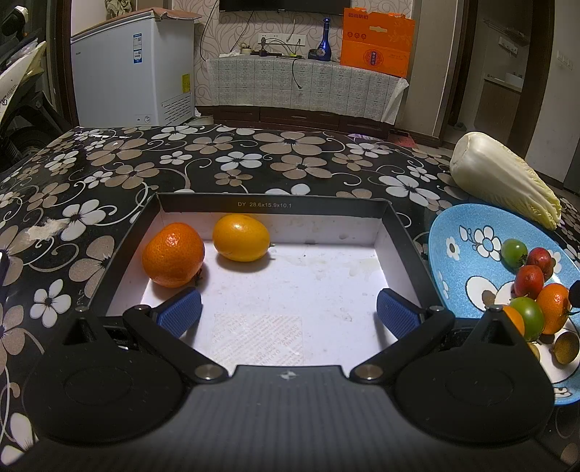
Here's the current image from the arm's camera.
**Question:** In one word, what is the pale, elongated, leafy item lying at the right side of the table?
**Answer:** Cabbage

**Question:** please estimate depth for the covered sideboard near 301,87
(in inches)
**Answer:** 57.0 inches

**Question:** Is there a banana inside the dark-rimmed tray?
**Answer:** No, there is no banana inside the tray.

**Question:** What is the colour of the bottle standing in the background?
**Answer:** Dark blue

